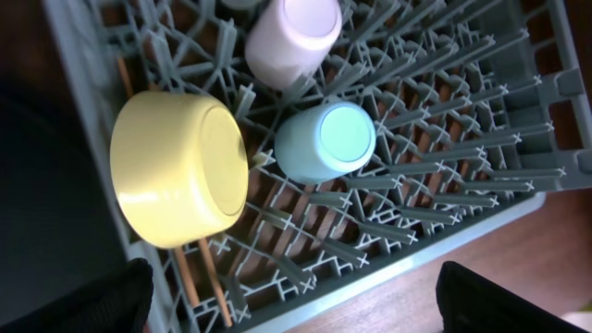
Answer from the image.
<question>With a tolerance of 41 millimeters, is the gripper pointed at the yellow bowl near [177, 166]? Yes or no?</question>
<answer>no</answer>
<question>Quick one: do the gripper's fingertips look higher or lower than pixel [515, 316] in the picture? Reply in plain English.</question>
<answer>In the picture, the gripper's fingertips appear higher than pixel [515, 316].</answer>
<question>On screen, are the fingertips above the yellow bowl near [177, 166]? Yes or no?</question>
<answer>No.</answer>
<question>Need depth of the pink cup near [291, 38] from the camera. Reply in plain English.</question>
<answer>240 millimeters from the camera.</answer>
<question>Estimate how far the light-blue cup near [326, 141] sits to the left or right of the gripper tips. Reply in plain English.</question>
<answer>It's 24 millimeters right.</answer>
